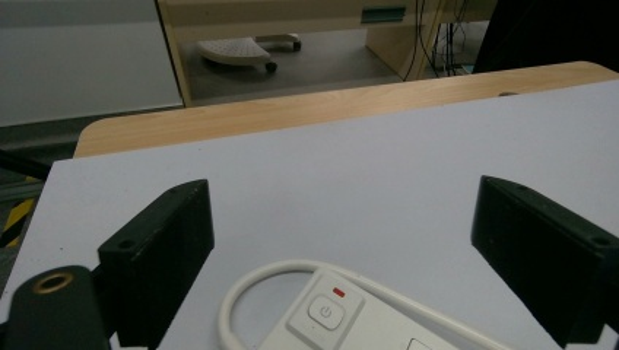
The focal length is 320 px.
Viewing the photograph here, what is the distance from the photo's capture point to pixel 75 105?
4.061 ft

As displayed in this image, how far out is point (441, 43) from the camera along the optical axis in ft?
6.037

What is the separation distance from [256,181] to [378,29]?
1.837 meters

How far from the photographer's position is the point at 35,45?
1.072 meters

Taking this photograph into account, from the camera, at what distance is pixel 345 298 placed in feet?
0.576

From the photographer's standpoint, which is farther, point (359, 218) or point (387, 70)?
point (387, 70)

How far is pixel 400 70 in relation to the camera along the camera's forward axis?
1.706 metres

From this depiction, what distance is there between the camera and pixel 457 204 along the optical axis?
0.875 ft

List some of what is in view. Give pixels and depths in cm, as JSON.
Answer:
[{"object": "power button", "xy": [326, 312], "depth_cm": 16.8}]

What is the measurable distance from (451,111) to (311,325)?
308 millimetres

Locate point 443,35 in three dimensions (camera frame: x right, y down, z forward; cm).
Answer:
(77.8, -81.7, 184.1)

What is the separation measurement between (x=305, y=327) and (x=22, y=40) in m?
1.410

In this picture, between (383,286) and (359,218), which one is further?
(359,218)

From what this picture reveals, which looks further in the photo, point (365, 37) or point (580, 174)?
point (365, 37)

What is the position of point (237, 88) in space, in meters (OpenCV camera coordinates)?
(-0.362, -0.434, 1.577)

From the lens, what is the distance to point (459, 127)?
1.148ft

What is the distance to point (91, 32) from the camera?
108.9 centimetres

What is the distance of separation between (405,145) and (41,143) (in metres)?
1.504
